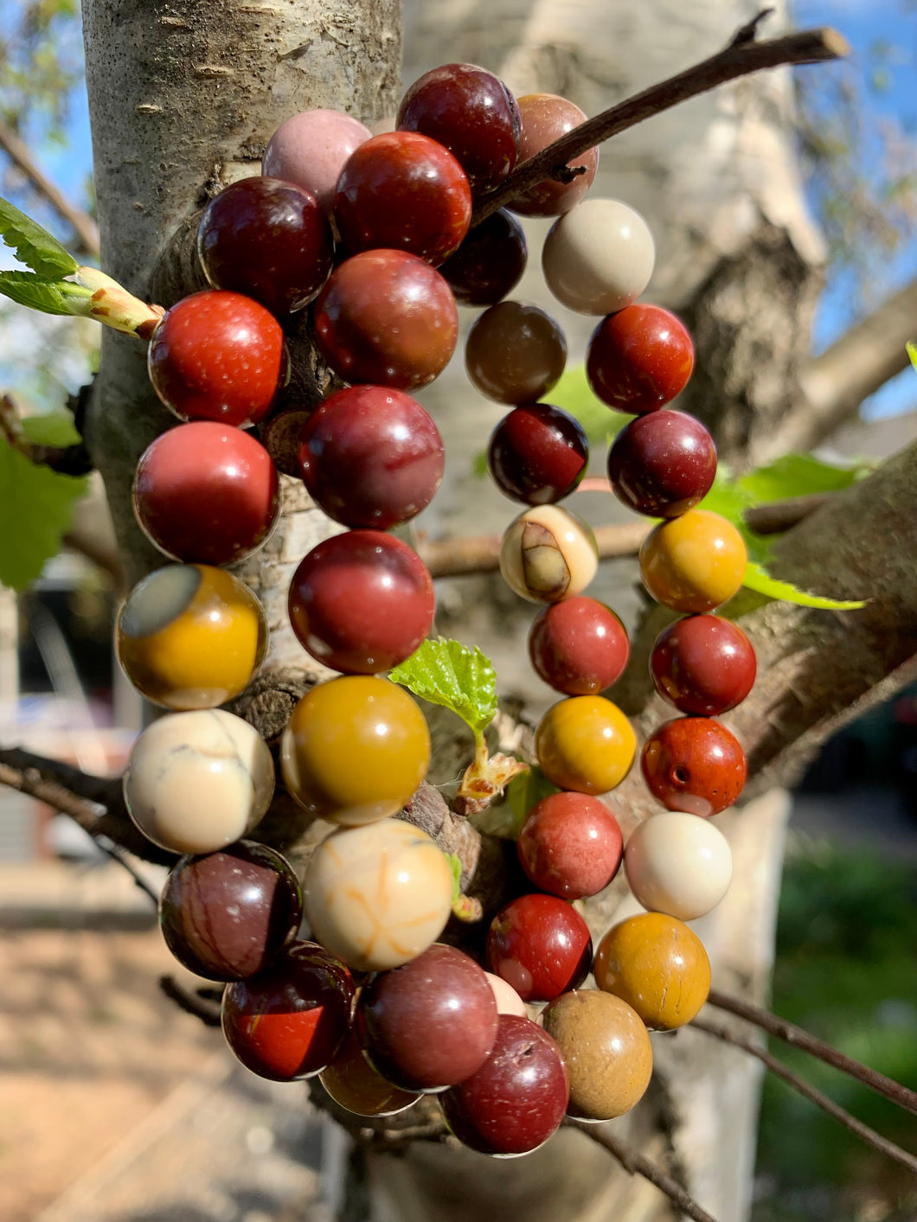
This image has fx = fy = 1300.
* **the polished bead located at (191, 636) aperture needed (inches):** 0.4
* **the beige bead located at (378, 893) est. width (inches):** 0.4
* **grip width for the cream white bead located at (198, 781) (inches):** 0.4
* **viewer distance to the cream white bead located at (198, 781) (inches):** 3.4
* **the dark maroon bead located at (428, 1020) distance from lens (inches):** 3.4
